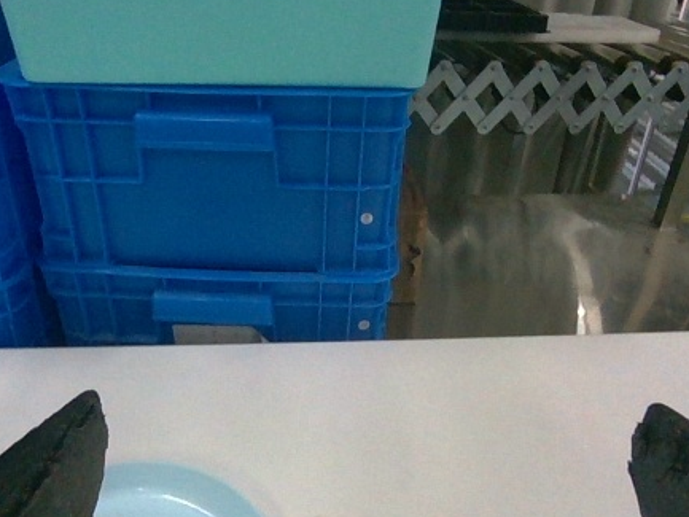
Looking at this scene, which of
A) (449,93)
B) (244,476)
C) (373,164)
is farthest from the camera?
(449,93)

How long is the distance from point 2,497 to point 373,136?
45.4cm

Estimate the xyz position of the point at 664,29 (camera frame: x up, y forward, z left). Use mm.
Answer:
(602, 1727, -838)

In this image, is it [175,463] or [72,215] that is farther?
[72,215]

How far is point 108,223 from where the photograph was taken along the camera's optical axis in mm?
527

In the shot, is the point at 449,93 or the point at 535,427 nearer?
the point at 535,427

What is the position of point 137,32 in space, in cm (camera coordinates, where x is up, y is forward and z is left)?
(16.0, 44.8, 14.7)

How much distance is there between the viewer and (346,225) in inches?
21.32

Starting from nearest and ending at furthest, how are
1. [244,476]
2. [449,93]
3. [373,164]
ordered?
[244,476] < [373,164] < [449,93]

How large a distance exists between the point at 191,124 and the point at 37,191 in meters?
0.151

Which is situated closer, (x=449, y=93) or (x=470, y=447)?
(x=470, y=447)

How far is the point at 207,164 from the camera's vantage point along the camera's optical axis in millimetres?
507

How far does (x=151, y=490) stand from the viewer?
39.6cm

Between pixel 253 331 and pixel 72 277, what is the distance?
167 mm

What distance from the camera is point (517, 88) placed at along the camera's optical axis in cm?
135.3

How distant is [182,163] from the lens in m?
0.504

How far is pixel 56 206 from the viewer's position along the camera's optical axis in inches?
20.49

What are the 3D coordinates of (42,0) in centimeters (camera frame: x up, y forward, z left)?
(17.8, 43.1, 20.8)

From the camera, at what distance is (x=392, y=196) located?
54.3 cm

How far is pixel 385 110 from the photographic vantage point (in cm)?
49.4

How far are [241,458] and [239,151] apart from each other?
234 mm

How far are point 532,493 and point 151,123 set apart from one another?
1.235 ft

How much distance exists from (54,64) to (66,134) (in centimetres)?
5.6
